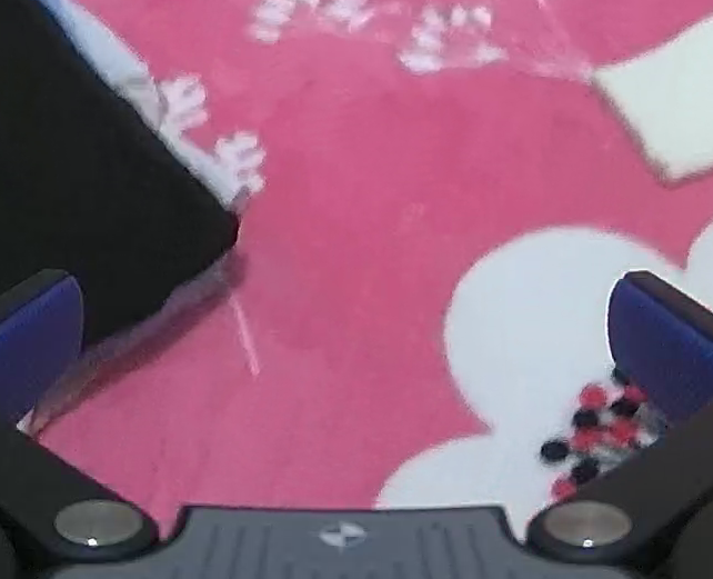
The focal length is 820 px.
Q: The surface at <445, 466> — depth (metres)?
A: 0.300 metres
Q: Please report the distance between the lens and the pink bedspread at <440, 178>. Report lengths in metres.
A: 0.381 metres
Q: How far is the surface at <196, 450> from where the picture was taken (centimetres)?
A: 31.5 centimetres
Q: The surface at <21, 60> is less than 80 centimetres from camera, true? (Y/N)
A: Y
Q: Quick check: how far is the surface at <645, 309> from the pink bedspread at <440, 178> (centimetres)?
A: 26.7 centimetres
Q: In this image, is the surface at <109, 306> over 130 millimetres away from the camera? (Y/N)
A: Y
